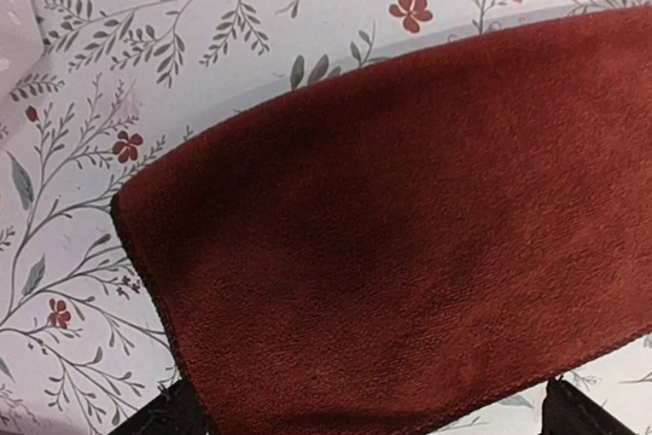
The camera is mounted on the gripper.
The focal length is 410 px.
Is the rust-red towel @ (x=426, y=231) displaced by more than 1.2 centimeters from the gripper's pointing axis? Yes.
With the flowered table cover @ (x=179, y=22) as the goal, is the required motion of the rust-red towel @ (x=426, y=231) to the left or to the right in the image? left
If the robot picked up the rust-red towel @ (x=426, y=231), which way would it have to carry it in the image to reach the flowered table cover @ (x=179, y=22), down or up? up
